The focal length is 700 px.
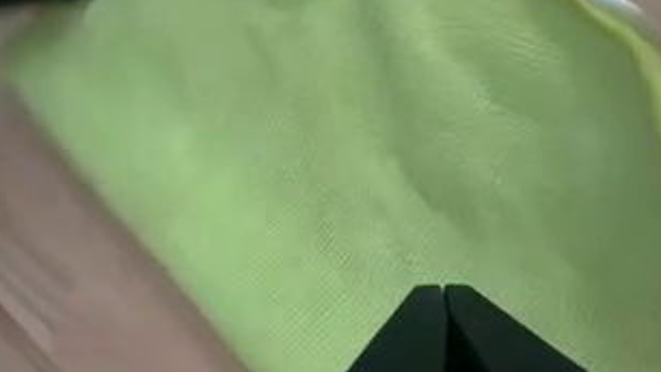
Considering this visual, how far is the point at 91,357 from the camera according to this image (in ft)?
0.951

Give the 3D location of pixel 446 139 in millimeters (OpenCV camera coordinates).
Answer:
(32, -13, 194)

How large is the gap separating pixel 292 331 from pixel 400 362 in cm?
15.2

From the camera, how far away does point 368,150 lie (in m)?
0.213

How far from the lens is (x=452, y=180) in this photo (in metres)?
0.192

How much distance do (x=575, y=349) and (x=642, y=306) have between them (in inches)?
0.78

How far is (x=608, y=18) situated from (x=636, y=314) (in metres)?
0.071

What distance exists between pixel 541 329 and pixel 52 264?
8.83 inches

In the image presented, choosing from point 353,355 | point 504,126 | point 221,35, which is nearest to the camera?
point 504,126

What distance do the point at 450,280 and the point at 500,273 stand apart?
0.015 metres

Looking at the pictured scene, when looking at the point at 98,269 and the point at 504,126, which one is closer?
the point at 504,126

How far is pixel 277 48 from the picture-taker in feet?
0.788

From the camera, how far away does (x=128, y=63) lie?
292mm

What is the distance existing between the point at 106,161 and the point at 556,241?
7.66 inches

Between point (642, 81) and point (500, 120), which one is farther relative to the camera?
point (500, 120)

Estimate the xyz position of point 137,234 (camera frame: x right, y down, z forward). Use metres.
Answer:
(-0.075, 0.019, 0.280)

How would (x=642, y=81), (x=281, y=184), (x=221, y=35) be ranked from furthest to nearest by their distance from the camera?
(x=221, y=35)
(x=281, y=184)
(x=642, y=81)

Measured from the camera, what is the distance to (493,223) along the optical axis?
184 mm

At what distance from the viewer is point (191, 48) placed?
0.269 metres

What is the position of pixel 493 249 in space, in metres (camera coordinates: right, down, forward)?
(0.044, 0.017, 0.184)

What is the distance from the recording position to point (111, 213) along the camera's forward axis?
0.958 feet

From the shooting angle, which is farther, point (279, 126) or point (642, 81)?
point (279, 126)

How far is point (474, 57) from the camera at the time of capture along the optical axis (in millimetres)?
190
